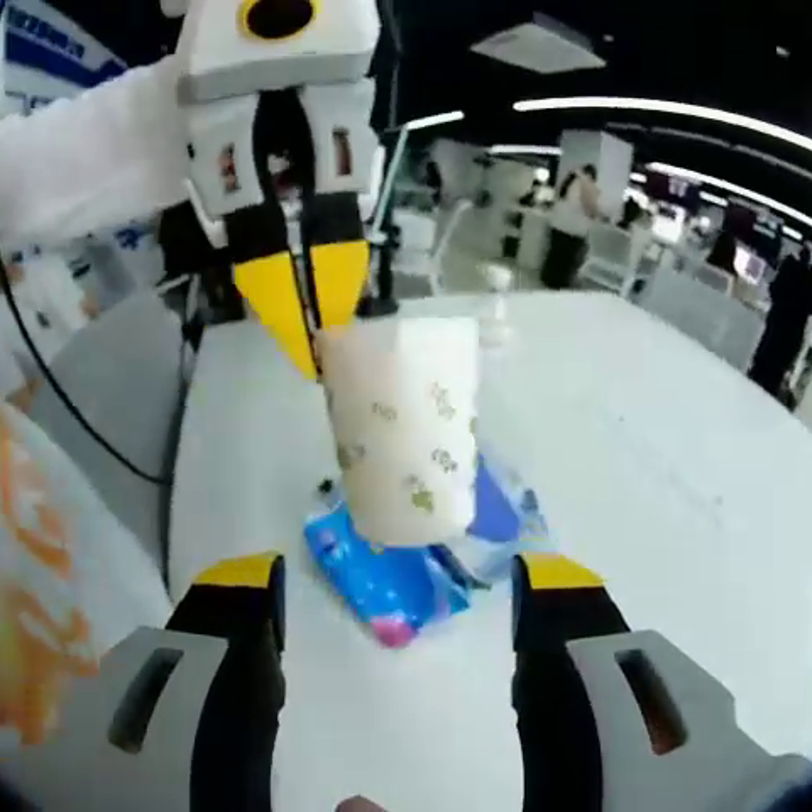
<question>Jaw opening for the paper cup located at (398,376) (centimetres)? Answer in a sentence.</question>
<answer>Width-wise, the paper cup located at (398,376) comes in at 4.8 centimetres.</answer>
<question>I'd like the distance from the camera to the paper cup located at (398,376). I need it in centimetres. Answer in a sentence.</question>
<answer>Seen from the camera, the paper cup located at (398,376) lies at a depth of 10.7 centimetres.</answer>
